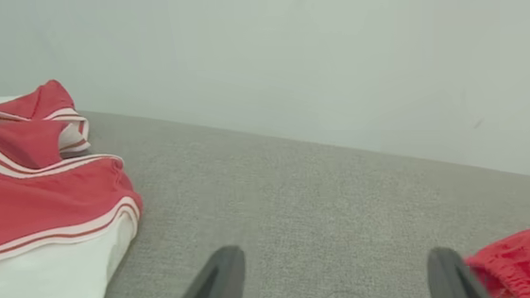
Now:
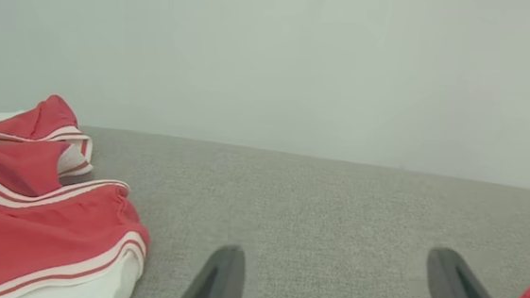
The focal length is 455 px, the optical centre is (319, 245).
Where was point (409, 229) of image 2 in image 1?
[381, 202]
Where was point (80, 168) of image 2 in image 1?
[78, 145]
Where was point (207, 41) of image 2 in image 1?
[197, 32]
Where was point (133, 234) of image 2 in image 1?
[128, 199]
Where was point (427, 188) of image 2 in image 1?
[401, 167]
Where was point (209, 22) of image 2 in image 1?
[198, 13]
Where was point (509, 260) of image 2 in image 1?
[471, 229]
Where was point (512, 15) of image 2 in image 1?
[486, 8]
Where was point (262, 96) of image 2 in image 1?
[249, 85]
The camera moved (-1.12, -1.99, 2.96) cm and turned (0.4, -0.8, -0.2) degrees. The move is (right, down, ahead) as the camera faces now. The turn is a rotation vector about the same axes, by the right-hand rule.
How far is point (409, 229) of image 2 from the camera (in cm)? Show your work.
Match in image 1: (381, 202)
Lens distortion: small
With the camera's turn undone = (381, 202) rotated by (-0.4, 0.8, 0.2) degrees = (388, 205)
Shift in y = 205 - 229 = -24 px
Pixels from centre = 205 - 245 = -40 px
Depth = (focal length · move down - pixels from centre · move ahead) / shift = (455 · (-1.99) - (-40) · 2.96) / (-24) = (-905.45 - (-118.4)) / (-24) = -787.05 / (-24) = 32.8 cm
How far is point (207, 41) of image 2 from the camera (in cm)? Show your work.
Match in image 1: (197, 32)
Lens distortion: small
With the camera's turn undone = (197, 32) rotated by (-0.4, 0.8, 0.2) degrees = (205, 36)
Shift in y = 36 - 41 = -5 px, too small to triangulate
Depth ≈ 54.8 cm
